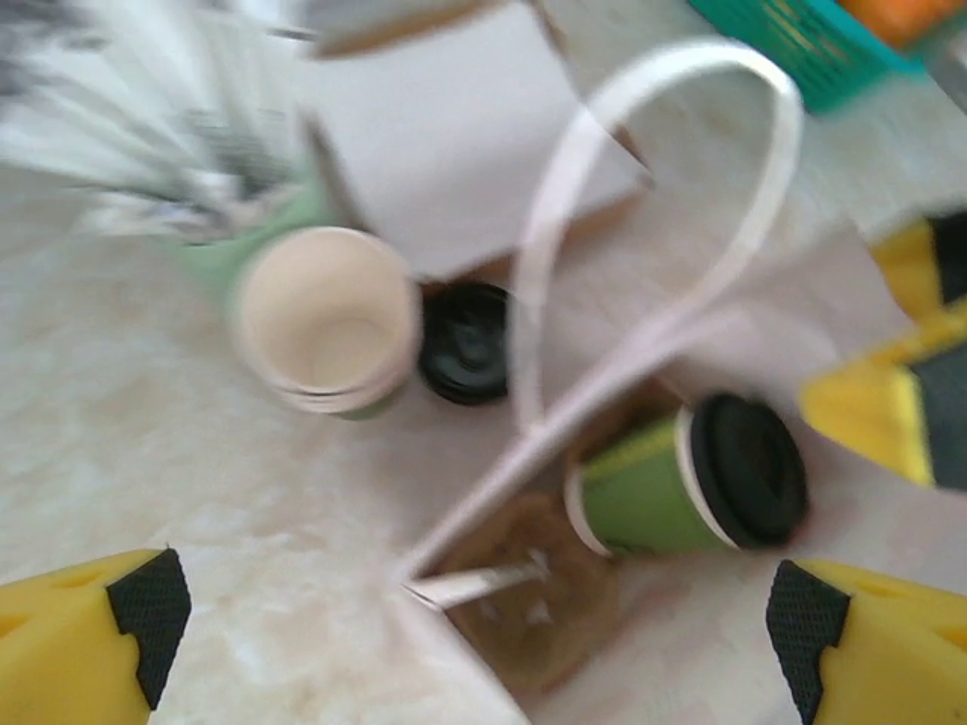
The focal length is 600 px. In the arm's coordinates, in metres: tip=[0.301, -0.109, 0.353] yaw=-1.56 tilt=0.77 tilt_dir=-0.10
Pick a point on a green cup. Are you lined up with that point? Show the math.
Green cup: at (710, 476)
Spot straight below the gripper: (428, 562)
Gap right in the image ≈ 0.120 m
Gap up in the image ≈ 0.039 m
Image right, in the arm's axes = (cos(yaw), sin(yaw)) = (cos(-1.56), sin(-1.56)) = (0.011, -1.000)
Image up, in the arm's axes = (-sin(yaw), cos(yaw)) = (1.000, 0.011)
Move = gap right × image right + gap up × image up = 0.120 × (0.011, -1.000) + 0.039 × (1.000, 0.011) = (0.040, -0.120) m
New position = tip + move = (0.301, -0.109) + (0.040, -0.120) = (0.341, -0.229) m
Distance to move = √(0.040² + (-0.120)²) = 0.126 m
Lined up (within 0.02 m)? 0.126 ≥ 0.02, so no
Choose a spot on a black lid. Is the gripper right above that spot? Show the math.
Black lid: at (464, 317)
Spot straight below the gripper: (428, 562)
Gap right in the image ≈ 0.022 m
Gap up in the image ≈ 0.174 m
Image right, in the arm's axes = (cos(yaw), sin(yaw)) = (cos(-1.56), sin(-1.56)) = (0.011, -1.000)
Image up, in the arm's axes = (-sin(yaw), cos(yaw)) = (1.000, 0.011)
Move = gap right × image right + gap up × image up = 0.022 × (0.011, -1.000) + 0.174 × (1.000, 0.011) = (0.174, -0.020) m
New position = tip + move = (0.301, -0.109) + (0.174, -0.020) = (0.475, -0.129) m
Distance to move = √(0.174² + (-0.020)²) = 0.175 m
Lined up (within 0.02 m)? 0.175 ≥ 0.02, so no
